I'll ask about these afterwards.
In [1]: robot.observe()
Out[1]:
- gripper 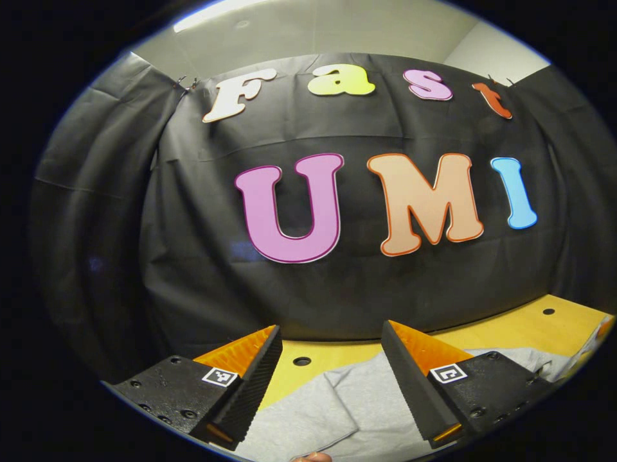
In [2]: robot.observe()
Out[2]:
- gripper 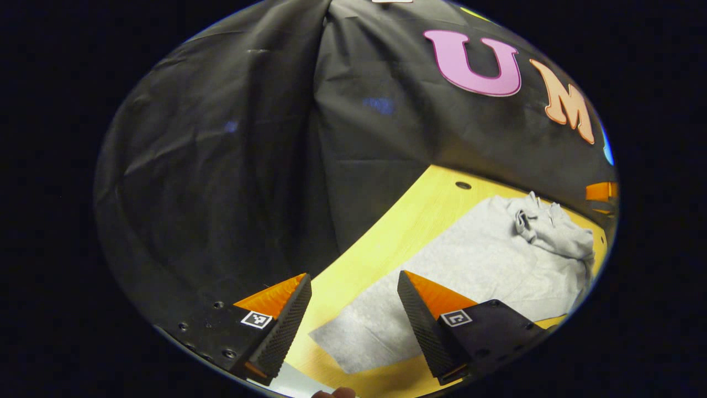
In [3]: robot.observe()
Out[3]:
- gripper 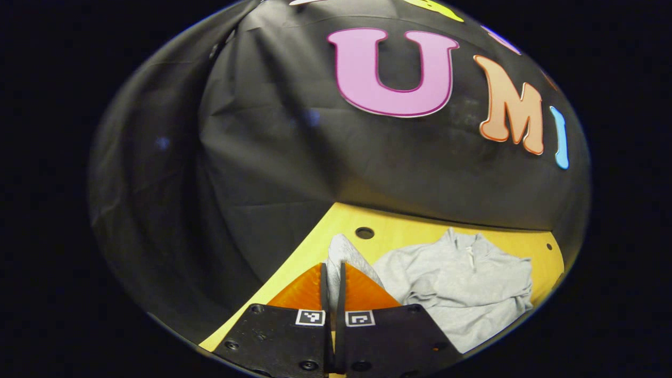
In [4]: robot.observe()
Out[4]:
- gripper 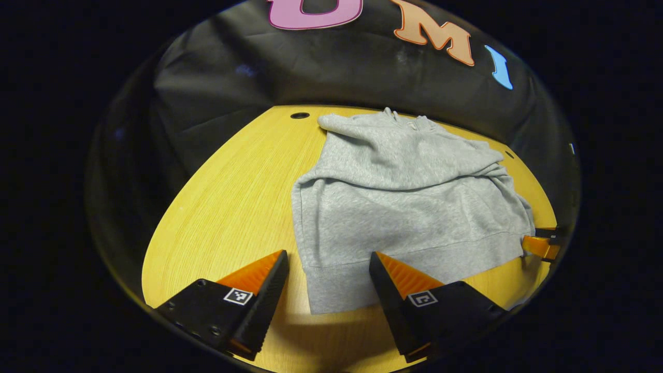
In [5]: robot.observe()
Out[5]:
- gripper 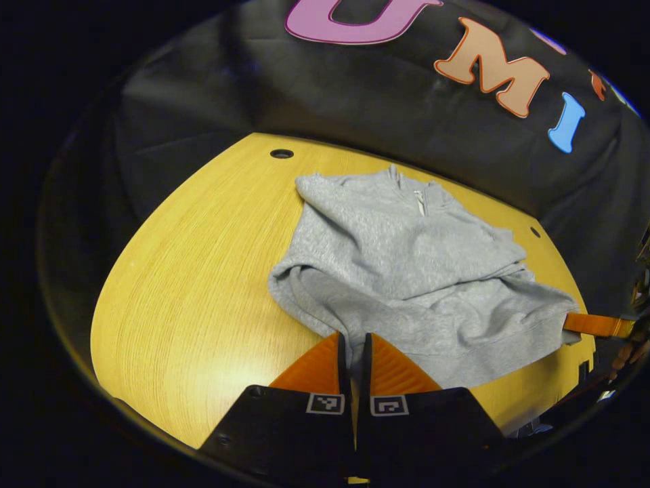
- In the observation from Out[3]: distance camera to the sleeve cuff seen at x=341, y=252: 14.5 cm.
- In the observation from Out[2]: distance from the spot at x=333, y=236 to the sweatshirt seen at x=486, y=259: 72.4 cm.
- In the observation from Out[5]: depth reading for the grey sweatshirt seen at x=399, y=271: 23.6 cm.
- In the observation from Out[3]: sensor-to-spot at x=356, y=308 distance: 6.9 cm.
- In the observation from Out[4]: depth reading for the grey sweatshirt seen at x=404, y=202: 18.4 cm.
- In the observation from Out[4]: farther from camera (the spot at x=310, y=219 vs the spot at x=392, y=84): The spot at x=392, y=84.
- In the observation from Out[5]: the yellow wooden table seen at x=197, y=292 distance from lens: 21.4 cm.
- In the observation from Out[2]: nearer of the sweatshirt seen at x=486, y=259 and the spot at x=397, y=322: The spot at x=397, y=322.
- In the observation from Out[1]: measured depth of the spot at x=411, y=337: 10.4 cm.
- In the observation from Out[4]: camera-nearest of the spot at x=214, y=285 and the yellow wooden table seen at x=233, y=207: The spot at x=214, y=285.
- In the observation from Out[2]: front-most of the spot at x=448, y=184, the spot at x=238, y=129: The spot at x=238, y=129.
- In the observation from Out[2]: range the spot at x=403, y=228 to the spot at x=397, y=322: 19.9 cm.
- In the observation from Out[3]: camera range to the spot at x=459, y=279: 22.9 cm.
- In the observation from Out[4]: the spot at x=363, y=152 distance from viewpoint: 24.6 cm.
